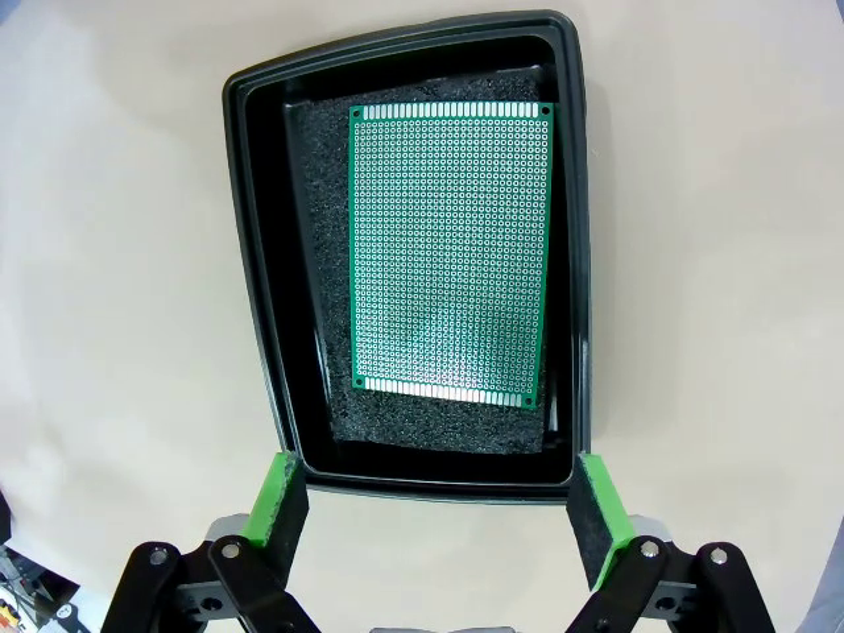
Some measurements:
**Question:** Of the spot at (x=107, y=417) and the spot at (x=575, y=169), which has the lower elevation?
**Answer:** spot at (x=107, y=417)

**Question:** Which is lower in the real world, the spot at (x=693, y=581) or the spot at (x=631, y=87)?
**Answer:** spot at (x=631, y=87)

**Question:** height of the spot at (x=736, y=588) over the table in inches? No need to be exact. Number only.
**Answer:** 5

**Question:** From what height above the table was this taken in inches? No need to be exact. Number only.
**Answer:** 8

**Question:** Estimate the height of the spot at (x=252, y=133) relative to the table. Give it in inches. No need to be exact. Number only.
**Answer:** 1

